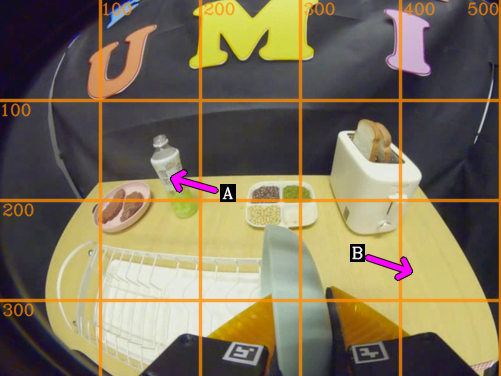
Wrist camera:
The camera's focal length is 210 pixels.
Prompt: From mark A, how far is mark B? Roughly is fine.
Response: Close to 51 cm.

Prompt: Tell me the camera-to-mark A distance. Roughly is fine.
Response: That's 41 cm.

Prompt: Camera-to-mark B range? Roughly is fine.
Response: 28 cm from the camera.

